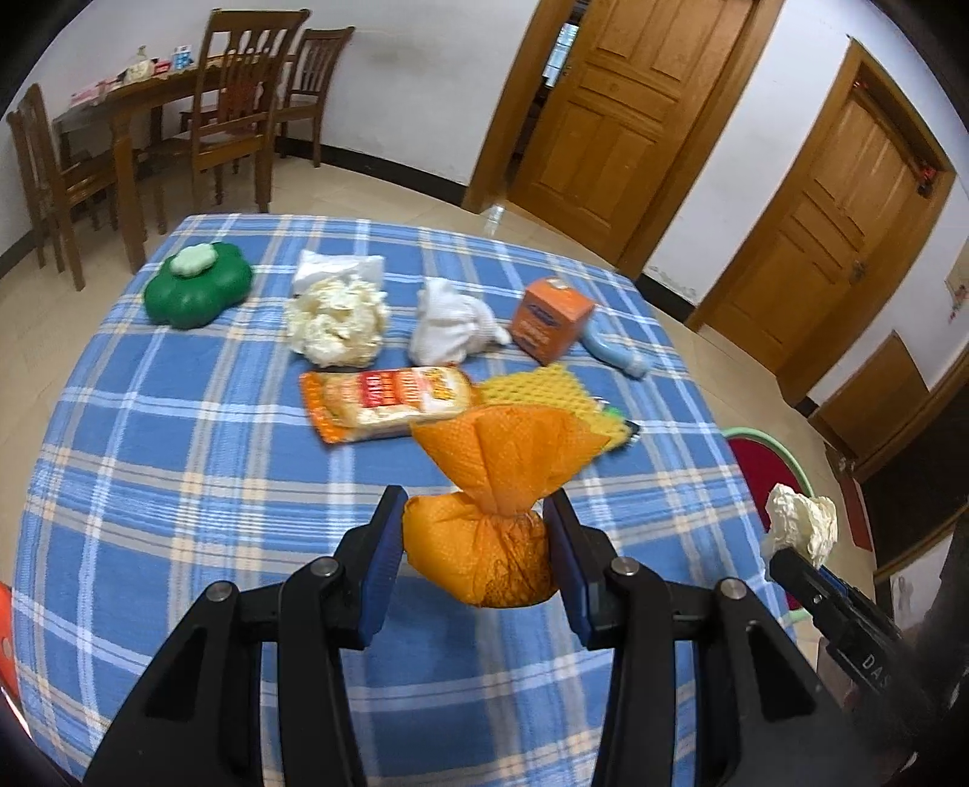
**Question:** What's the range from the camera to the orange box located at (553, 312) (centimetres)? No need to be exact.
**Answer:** Looks like 26 cm.

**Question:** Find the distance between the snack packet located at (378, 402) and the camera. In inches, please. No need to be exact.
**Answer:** Approximately 8 in.

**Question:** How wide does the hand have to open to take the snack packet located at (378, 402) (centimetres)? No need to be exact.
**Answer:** I'd put it at 4 cm.

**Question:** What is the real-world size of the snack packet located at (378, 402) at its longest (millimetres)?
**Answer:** Roughly 99 mm at its longest.

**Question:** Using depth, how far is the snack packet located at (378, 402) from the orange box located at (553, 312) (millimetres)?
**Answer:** Around 139 mm.

